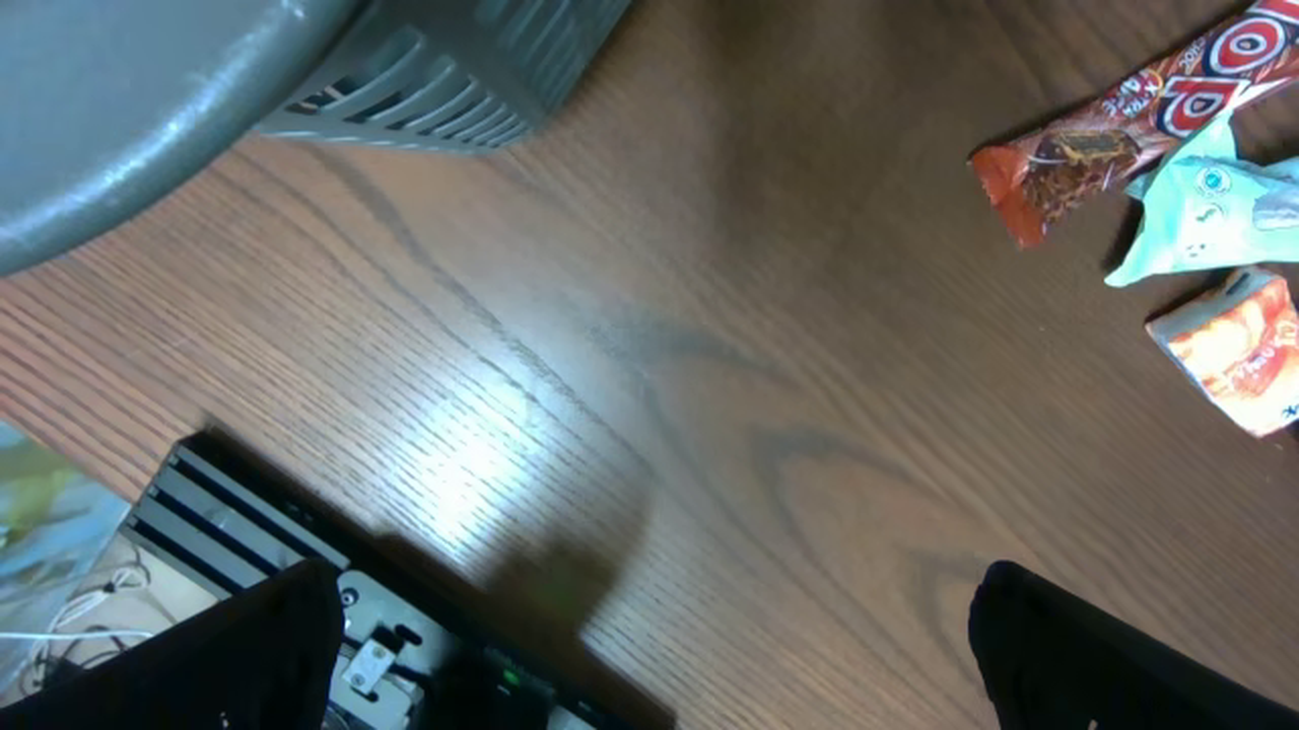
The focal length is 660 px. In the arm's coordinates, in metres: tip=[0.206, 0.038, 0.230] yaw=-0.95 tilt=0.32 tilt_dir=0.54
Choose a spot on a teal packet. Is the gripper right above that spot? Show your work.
Teal packet: pixel (1220, 224)
Where the gripper would land: (640, 366)
Error right in the picture ≈ 0.251 m
Error up in the picture ≈ 0.071 m
Picture right, in the arm's axes = (cos(yaw), sin(yaw)) = (cos(-0.95), sin(-0.95)) = (0.582, -0.813)
Picture up, in the arm's axes = (-sin(yaw), cos(yaw)) = (0.813, 0.582)
Move = error right × picture right + error up × picture up = 0.251 × (0.582, -0.813) + 0.071 × (0.813, 0.582) = (0.204, -0.163) m
New position = tip + move = (0.206, 0.038) + (0.204, -0.163) = (0.410, -0.125) m
Distance to move = √(0.204² + (-0.163)²) = 0.261 m
Lined up (within 0.02 m)? 0.261 ≥ 0.02, so no
